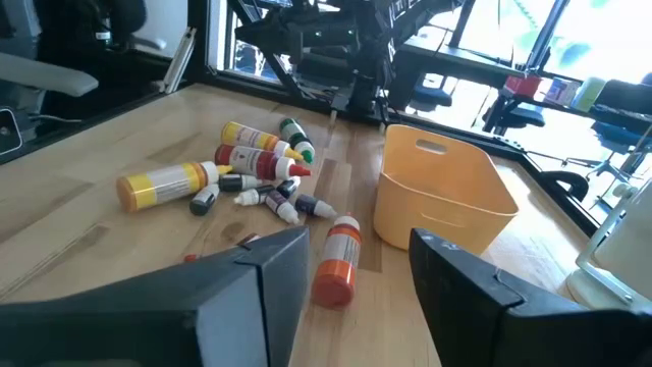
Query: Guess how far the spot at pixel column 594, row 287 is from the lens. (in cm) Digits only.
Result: 35.8
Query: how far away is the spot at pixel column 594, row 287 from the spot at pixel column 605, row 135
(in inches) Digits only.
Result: 123.7
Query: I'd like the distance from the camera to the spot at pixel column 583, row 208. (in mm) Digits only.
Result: 541
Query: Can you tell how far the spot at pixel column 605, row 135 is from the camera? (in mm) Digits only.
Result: 2726
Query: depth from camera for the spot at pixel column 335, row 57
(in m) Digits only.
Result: 0.932
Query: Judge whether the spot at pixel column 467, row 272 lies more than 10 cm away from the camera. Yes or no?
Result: No
